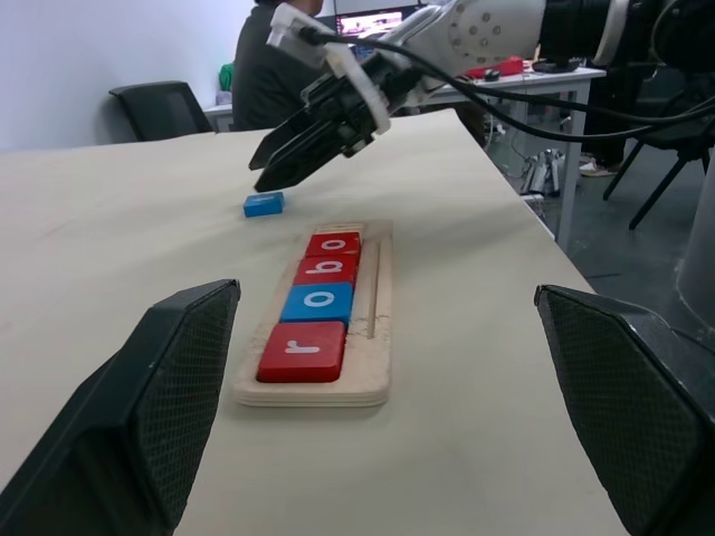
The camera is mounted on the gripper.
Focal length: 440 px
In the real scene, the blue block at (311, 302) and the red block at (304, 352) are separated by 1.4in, point to point.
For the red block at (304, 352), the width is 1.2in.
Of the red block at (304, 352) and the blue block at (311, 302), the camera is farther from the blue block.
